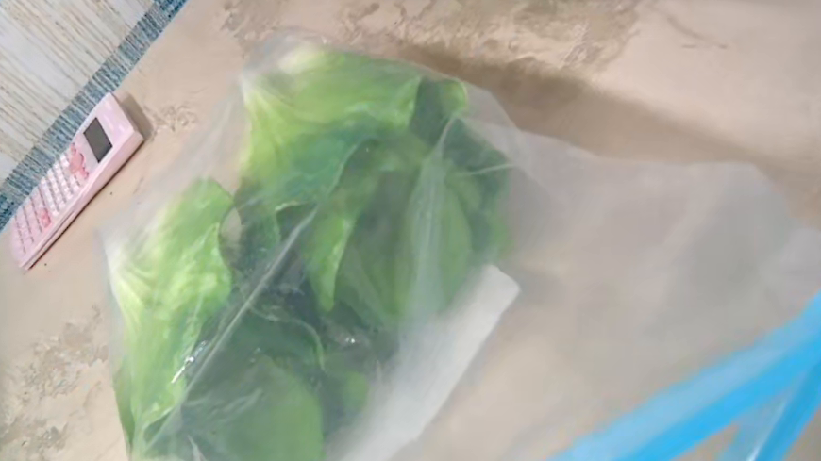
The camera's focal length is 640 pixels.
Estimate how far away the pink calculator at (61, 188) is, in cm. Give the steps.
Physical size ≈ 15.2 cm
Edges: (11, 245), (127, 115)
Size in the image = √((127 − 11)² + (245 − 115)²) = 174 px
Distance from the camera = focal length × physical size ÷ size in the image = 640 × 15.2 ÷ 174 = 55.9 cm
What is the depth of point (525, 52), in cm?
36.4
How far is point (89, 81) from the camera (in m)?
0.689
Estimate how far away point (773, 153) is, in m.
0.267
